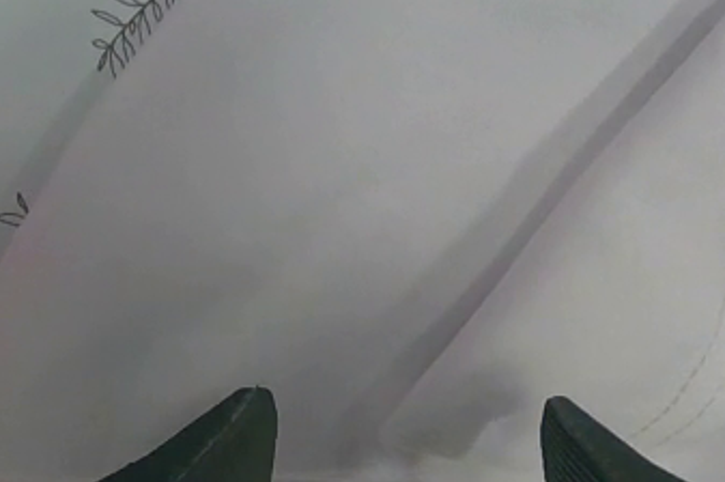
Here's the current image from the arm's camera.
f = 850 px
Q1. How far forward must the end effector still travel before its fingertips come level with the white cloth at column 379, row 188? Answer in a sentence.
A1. Moving straight along its axis, the tool tip reaches the level of the white cloth at column 379, row 188 after 0.044 m.

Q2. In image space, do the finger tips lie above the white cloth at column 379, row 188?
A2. No.

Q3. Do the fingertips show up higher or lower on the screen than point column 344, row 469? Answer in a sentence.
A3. In the image, the fingertips appear higher than point column 344, row 469.

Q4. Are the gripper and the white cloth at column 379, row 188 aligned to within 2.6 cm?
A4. yes

